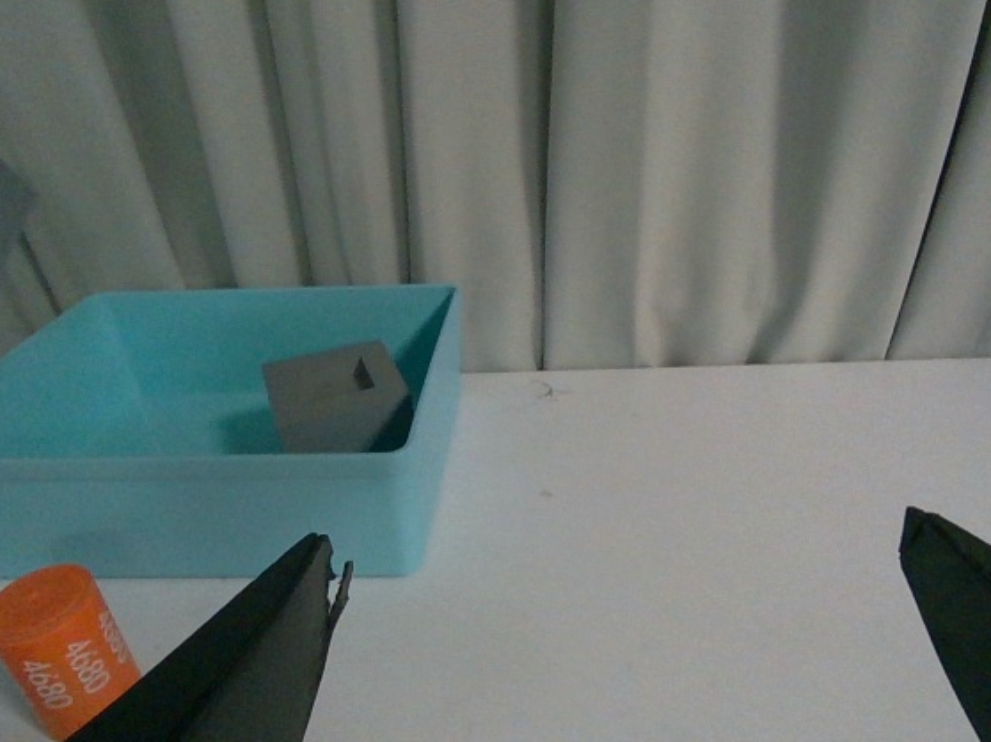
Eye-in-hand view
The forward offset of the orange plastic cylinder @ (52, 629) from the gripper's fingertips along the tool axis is 0.145 m.
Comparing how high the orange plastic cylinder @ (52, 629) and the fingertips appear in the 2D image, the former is lower.
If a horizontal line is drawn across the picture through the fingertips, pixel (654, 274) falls above it.
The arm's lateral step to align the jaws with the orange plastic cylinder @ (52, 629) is 0.229 m to the left.
